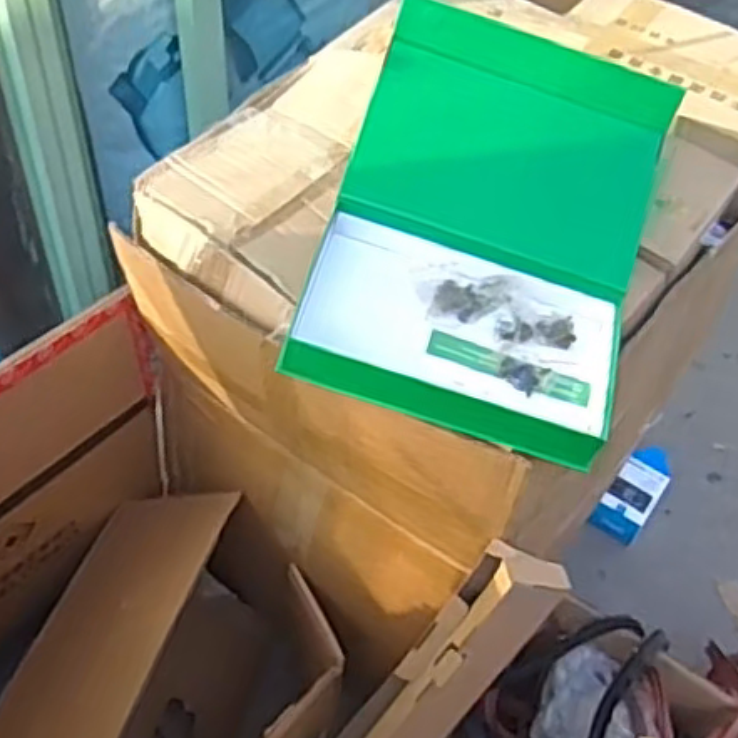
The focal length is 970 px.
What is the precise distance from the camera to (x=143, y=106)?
1.433m

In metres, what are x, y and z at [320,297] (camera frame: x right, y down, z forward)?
(-0.043, -0.064, 0.869)

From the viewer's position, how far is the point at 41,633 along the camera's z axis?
3.907ft

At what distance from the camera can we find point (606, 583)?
1.531 m

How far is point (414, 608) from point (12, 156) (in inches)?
30.28

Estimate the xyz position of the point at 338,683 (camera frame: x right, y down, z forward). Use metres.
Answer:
(-0.034, 0.372, 1.136)

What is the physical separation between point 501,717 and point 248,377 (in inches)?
24.10

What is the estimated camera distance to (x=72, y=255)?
1404 millimetres

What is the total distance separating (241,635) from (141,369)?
45.7 centimetres

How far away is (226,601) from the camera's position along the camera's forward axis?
1378 millimetres

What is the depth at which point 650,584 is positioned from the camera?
155.1cm

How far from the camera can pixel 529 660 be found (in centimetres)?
126.7

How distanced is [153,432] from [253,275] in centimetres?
45.6

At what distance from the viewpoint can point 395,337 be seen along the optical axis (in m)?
0.874

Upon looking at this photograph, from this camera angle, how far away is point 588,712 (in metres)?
1.172

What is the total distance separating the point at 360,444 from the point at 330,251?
192mm

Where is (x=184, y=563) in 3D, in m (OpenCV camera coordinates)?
(-0.216, 0.229, 1.140)

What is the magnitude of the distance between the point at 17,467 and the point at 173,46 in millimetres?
671
